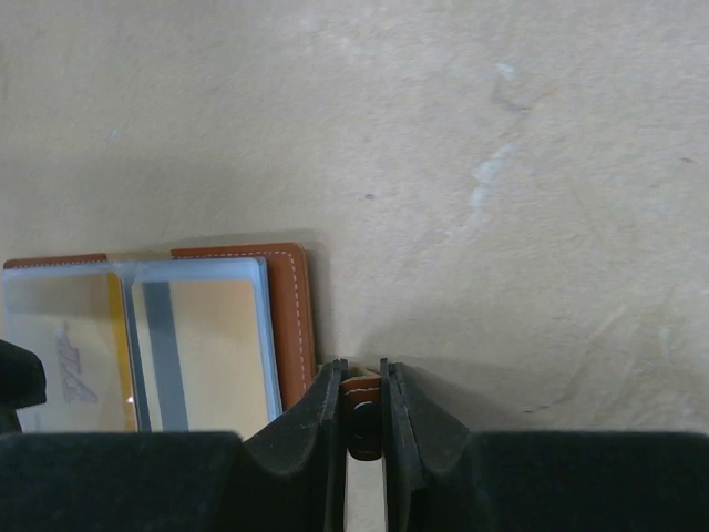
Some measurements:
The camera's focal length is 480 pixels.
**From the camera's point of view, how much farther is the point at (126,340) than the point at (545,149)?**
54 millimeters

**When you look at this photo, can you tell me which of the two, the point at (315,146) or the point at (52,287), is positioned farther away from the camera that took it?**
the point at (52,287)

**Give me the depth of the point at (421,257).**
146 millimeters

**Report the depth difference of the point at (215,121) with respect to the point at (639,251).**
55 millimeters

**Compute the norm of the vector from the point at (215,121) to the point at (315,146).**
43 millimeters

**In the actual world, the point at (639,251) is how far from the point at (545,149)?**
36 millimeters

